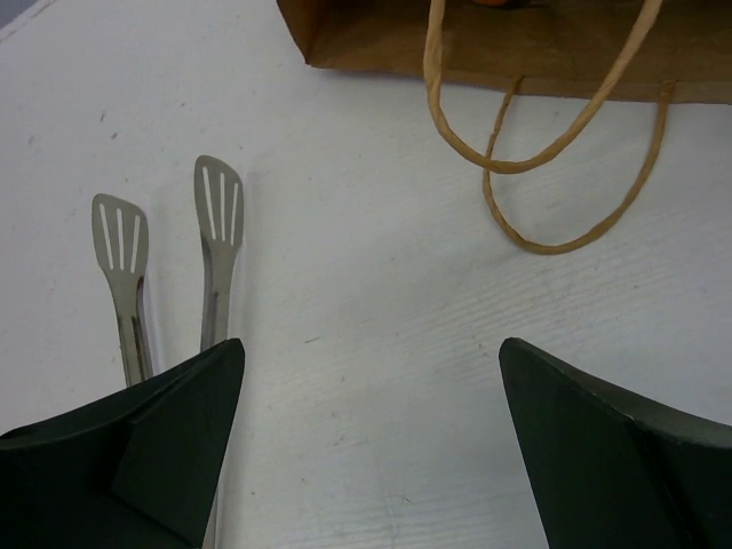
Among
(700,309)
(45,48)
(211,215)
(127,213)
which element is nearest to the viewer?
(700,309)

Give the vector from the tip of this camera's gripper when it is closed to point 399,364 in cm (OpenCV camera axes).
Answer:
(1.4, 2.6, 9.1)

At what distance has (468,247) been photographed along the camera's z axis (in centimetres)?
23.9

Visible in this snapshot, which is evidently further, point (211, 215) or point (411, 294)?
point (211, 215)

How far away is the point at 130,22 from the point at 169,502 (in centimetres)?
43.2

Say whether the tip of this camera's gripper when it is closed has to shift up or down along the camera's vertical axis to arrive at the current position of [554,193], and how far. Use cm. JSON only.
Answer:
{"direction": "up", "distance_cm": 6.3}

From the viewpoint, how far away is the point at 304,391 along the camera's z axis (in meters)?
0.257

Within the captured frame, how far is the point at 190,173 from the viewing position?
32.4cm

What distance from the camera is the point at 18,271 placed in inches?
14.75

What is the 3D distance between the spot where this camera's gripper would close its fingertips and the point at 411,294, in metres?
0.099

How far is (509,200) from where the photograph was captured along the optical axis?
0.236 metres

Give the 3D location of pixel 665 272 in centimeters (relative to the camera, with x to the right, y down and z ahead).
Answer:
(13.2, -0.4, 20.3)

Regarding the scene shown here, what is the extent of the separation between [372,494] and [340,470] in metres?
0.021

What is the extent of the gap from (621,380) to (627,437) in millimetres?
142

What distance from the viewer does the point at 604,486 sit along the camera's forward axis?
8.4cm

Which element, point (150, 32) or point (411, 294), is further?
point (150, 32)

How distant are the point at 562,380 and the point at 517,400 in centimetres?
2.8

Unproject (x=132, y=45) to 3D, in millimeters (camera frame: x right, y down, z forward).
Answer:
(-207, -202, 379)

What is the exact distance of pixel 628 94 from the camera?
223 mm

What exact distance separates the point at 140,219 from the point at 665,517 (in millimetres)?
347

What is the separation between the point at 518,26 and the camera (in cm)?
24.7

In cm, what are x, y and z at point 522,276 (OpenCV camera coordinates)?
(7.4, -0.3, 22.6)

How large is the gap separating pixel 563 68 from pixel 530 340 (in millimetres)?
144

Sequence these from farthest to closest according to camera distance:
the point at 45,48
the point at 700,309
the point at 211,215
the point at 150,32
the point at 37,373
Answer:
the point at 45,48
the point at 150,32
the point at 37,373
the point at 211,215
the point at 700,309

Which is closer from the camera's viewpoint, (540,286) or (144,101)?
(540,286)

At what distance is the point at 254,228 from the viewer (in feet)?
0.963

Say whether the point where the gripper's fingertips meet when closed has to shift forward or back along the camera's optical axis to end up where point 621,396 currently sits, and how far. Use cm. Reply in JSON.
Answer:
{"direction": "back", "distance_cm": 4.7}
